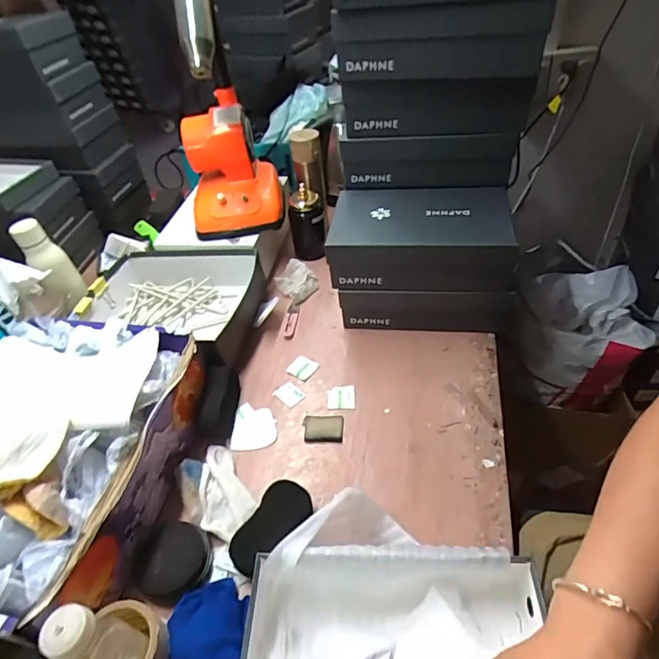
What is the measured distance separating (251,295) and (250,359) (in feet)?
0.43

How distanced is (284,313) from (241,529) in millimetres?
435

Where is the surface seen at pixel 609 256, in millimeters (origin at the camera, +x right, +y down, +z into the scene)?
(786, -204, 1290)

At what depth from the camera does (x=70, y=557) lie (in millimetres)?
475

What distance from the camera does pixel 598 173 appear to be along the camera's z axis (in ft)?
4.04

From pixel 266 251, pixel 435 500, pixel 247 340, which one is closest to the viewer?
pixel 435 500

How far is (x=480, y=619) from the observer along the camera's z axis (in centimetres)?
51.8

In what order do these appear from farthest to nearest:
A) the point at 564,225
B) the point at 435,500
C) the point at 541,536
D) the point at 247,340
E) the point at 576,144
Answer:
the point at 564,225 > the point at 576,144 > the point at 247,340 > the point at 435,500 > the point at 541,536

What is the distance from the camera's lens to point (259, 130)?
1.18 m

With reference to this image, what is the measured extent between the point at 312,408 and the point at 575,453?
0.73m

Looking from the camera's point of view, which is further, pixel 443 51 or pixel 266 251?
pixel 266 251

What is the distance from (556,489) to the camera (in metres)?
1.21

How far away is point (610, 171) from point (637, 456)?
1.18 meters

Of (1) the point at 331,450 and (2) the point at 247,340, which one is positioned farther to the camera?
(2) the point at 247,340

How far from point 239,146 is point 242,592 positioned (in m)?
0.77

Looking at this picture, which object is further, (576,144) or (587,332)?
(576,144)

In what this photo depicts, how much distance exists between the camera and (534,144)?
101.0 cm

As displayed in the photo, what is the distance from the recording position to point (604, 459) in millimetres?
1084

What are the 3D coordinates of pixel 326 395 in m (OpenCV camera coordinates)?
(-0.004, 0.110, 0.771)

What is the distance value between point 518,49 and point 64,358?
77.5 cm

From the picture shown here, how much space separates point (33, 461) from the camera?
500 mm

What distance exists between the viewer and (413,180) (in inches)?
32.96

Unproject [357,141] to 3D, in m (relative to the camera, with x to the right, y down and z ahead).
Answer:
(0.047, -0.324, 0.790)
